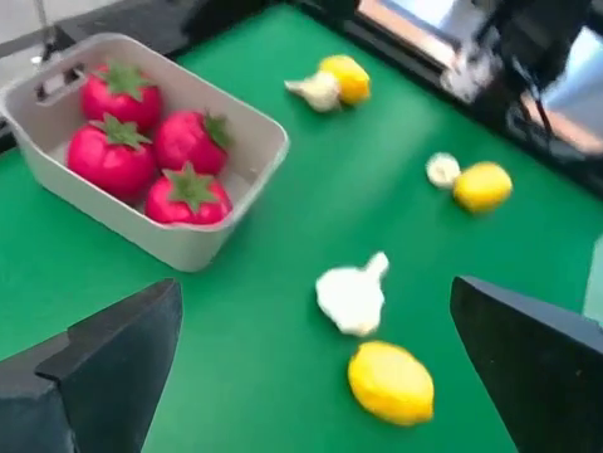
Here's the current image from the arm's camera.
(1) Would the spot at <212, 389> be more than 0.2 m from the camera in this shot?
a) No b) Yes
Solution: b
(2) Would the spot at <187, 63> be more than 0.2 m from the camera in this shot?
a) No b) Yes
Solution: b
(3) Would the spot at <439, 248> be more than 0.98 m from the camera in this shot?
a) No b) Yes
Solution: a
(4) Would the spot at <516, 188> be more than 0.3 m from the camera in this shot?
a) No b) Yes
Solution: b
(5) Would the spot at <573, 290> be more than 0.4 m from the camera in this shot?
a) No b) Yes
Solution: b
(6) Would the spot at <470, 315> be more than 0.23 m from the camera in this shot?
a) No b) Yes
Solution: a
